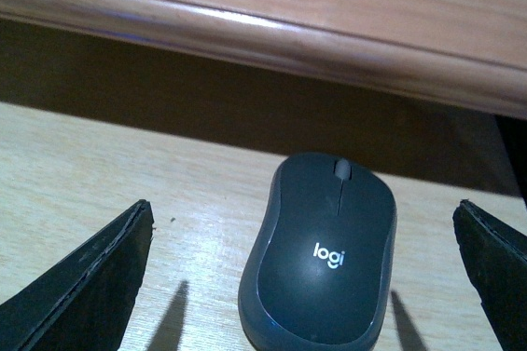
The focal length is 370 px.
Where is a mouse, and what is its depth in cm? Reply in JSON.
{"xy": [321, 262], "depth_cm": 13.5}
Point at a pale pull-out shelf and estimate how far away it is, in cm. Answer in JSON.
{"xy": [56, 174], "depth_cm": 17.0}
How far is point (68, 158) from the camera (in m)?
0.176
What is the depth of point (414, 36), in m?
0.148
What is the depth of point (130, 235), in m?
0.086
